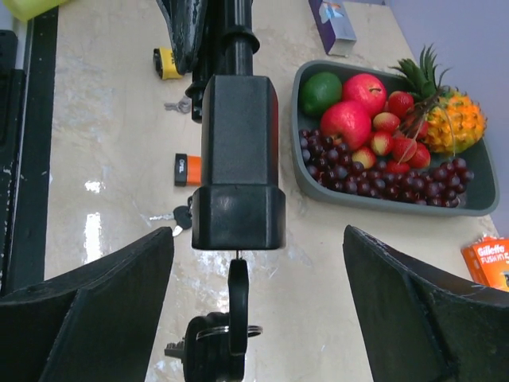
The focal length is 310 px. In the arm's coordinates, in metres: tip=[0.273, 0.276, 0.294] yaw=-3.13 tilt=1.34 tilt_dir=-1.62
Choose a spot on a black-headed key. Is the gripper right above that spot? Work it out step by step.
Black-headed key: pixel (238, 310)
Spot straight below the gripper: (207, 304)
Offset right in the picture ≈ -0.015 m (measured in the arm's xy plane; from this camera angle, the point appears right of the landing spot)
Offset up in the picture ≈ -0.040 m
Picture right, in the arm's axes = (cos(yaw), sin(yaw)) = (cos(-3.13), sin(-3.13)) = (-1.000, -0.012)
Picture up, in the arm's axes = (-sin(yaw), cos(yaw)) = (0.012, -1.000)
Move = offset right · picture right + offset up · picture up = -0.015 · (-1.000, -0.012) + (-0.040) · (0.012, -1.000) = (0.015, 0.040) m
Goal = tip + move = (0.273, 0.276) + (0.015, 0.040) = (0.288, 0.316) m
Distance to move = √(0.015² + 0.040²) = 0.043 m
Lined up (within 0.02 m)? 0.043 ≥ 0.02, so no
